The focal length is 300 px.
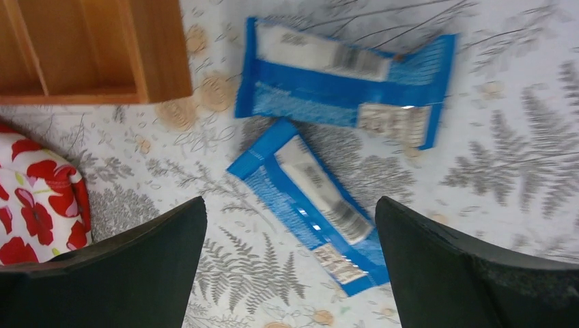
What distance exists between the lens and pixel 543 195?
0.177m

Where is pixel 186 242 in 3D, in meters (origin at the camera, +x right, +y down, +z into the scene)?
(-0.043, 0.031, 0.119)

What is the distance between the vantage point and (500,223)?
0.625ft

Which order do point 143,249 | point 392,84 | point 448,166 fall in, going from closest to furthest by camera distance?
point 143,249
point 392,84
point 448,166

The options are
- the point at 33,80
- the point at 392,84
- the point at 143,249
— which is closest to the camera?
the point at 143,249

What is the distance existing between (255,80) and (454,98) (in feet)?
0.401

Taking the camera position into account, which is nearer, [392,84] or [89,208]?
[392,84]

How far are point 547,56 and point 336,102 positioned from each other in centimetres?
11.3

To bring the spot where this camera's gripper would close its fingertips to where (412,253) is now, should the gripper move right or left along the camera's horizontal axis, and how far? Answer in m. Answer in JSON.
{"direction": "right", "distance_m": 0.043}

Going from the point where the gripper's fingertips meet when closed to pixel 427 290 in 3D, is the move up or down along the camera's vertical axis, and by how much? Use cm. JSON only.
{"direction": "down", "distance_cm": 2.1}

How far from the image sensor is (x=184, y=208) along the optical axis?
0.125 metres

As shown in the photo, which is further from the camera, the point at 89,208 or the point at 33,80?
the point at 89,208

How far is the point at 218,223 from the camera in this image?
0.862ft

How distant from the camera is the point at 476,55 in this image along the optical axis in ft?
0.536

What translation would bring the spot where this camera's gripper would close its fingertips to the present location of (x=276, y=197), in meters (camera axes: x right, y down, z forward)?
(-0.011, 0.004, 0.069)

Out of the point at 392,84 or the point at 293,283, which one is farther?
the point at 293,283

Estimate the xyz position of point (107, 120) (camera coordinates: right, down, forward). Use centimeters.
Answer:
(-16.5, -4.2, 26.1)

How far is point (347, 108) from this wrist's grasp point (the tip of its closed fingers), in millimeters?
65

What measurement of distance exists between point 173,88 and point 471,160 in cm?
20.1

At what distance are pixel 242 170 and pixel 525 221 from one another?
191 millimetres

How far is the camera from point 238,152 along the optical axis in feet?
0.759

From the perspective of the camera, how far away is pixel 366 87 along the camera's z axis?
16.2 centimetres

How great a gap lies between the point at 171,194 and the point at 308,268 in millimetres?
140

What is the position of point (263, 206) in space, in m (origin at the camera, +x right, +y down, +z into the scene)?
(-0.023, 0.032, 0.242)

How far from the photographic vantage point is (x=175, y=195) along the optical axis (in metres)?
0.267

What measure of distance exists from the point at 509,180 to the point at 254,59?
0.574ft

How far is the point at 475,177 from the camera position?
18.5cm
